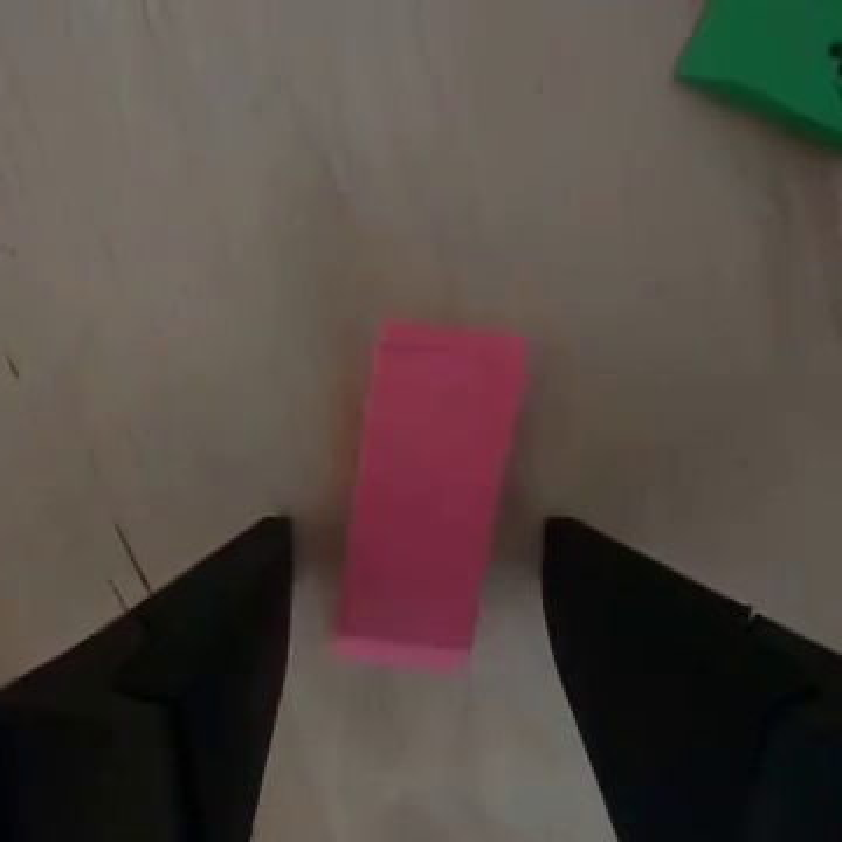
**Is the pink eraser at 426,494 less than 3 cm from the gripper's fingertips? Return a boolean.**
True

